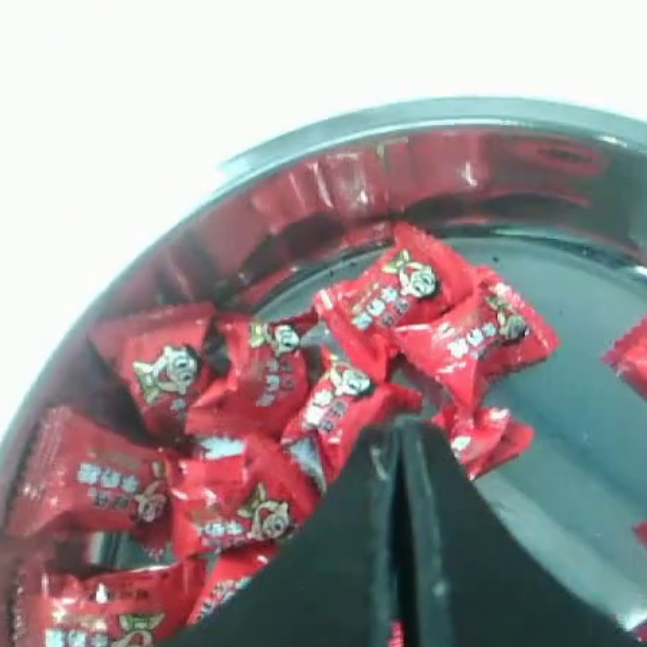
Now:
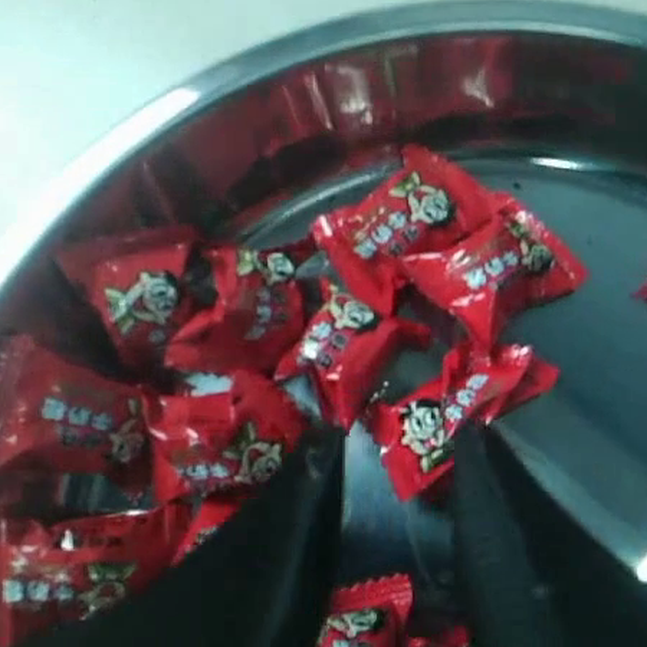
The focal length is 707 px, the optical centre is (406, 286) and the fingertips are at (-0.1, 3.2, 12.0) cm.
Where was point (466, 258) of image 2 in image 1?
[450, 329]
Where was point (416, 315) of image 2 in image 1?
[407, 380]
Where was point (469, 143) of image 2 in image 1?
[454, 220]
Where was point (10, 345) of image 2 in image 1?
[52, 416]
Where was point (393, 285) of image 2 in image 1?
[386, 354]
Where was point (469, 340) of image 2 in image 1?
[453, 404]
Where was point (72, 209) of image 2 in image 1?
[108, 291]
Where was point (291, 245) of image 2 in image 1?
[295, 317]
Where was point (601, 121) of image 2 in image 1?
[568, 202]
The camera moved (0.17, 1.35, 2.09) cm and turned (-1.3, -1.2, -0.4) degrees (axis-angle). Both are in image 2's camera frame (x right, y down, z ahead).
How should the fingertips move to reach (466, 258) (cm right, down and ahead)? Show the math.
Same point in image 1: (450, 329)
Lens distortion: small
Without the rotation = (450, 329) rotated by (1.3, 1.2, 0.4) degrees = (465, 313)
Shift in y = 313 − 258 = 55 px
Pixels from centre = 313 − 286 = 27 px
Depth = (focal length × move down − pixels from centre × move ahead) ÷ shift = (707 × 1.35 − 27 × 2.09) ÷ 55 = (954.45 − 56.43) ÷ 55 = 898.02 ÷ 55 = 16.3 cm
Right of the camera = (x − centre x) × depth ÷ focal length = (466 − 406) × 16.3 ÷ 707 = 1.4 cm
Down from the camera = (y − centre y) × depth ÷ focal length = (258 − 286) × 16.3 ÷ 707 = -0.6 cm
Offset = (right, down, depth) − fingertips = (1.4, -0.6, 16.3) − (-0.1, 3.2, 12.0) = (1.5, -3.8, 4.3) cm
Between the fingers? no
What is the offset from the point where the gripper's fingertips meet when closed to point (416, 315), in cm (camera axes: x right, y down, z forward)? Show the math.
Same point in image 1: (407, 380)
Lens distortion: small
Without the rotation = (407, 380) rotated by (1.3, 1.2, 0.4) degrees = (421, 364)
Shift in y = 364 − 315 = 49 px
Pixels from centre = 364 − 286 = 78 px
Depth = (focal length × move down − pixels from centre × move ahead) ÷ shift = (707 × 1.35 − 78 × 2.09) ÷ 49 = (954.45 − 163.02) ÷ 49 = 791.43 ÷ 49 = 16.2 cm
Right of the camera = (x − centre x) × depth ÷ focal length = (416 − 406) × 16.2 ÷ 707 = 0.2 cm
Down from the camera = (y − centre y) × depth ÷ focal length = (315 − 286) × 16.2 ÷ 707 = 0.7 cm
Offset = (right, down, depth) − fingertips = (0.2, 0.7, 16.2) − (-0.1, 3.2, 12.0) = (0.3, -2.5, 4.2) cm
Between the fingers? no
